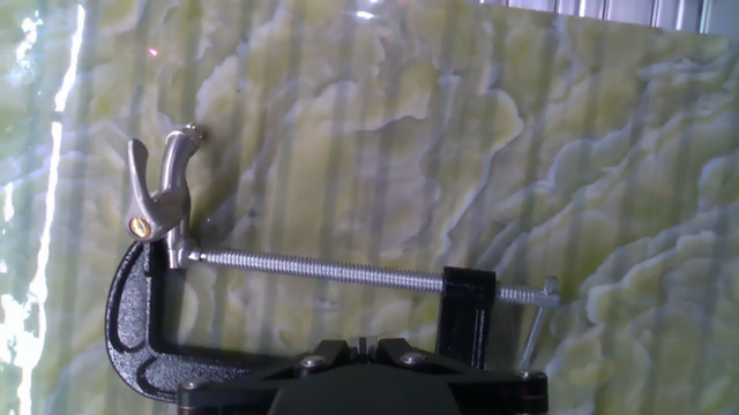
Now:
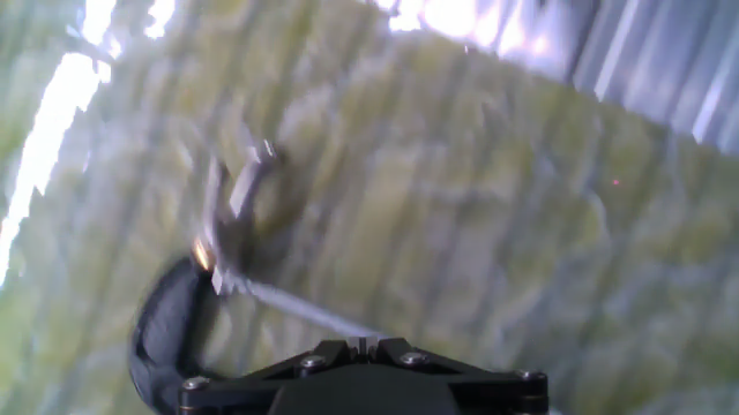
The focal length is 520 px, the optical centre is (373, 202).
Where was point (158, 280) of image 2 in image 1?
[120, 274]
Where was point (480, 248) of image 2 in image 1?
[412, 169]
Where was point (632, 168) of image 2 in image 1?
[529, 60]
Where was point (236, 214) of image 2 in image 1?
[170, 189]
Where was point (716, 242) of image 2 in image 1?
[624, 107]
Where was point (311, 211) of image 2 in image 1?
[245, 177]
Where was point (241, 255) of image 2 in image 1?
[189, 231]
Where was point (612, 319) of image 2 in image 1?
[549, 203]
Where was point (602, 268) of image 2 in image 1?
[526, 158]
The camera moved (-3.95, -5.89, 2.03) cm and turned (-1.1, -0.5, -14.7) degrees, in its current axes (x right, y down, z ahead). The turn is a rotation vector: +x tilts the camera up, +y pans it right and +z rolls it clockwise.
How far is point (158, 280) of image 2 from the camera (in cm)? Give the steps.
In image 1: (120, 274)
Lens distortion: small
Without the rotation = (120, 274) rotated by (1.1, 0.5, 14.7) degrees = (117, 198)
Parallax in y = 198 - 280 = -82 px
Pixels from centre = 198 - 202 = -4 px
Depth = (focal length * move down - pixels from centre * move ahead) / parallax = (520 * (-5.89) - (-4) * 2.03) / (-82) = (-3062.8 - (-8.12)) / (-82) = -3054.68 / (-82) = 37.3 cm
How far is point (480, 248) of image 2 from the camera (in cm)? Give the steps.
In image 1: (412, 169)
Lens distortion: small
Without the rotation = (412, 169) rotated by (1.1, 0.5, 14.7) degrees = (425, 171)
Parallax in y = 171 - 248 = -77 px
Pixels from centre = 171 - 202 = -31 px
Depth = (focal length * move down - pixels from centre * move ahead) / parallax = (520 * (-5.89) - (-31) * 2.03) / (-77) = (-3062.8 - (-62.93)) / (-77) = -2999.87 / (-77) = 39.0 cm
